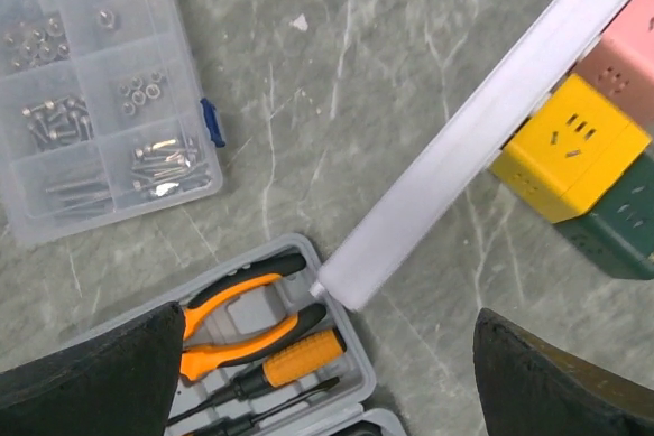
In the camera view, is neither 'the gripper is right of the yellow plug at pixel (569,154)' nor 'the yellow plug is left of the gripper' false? No
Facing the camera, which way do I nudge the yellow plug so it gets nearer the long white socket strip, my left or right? Right
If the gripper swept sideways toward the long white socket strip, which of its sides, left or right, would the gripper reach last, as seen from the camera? Right
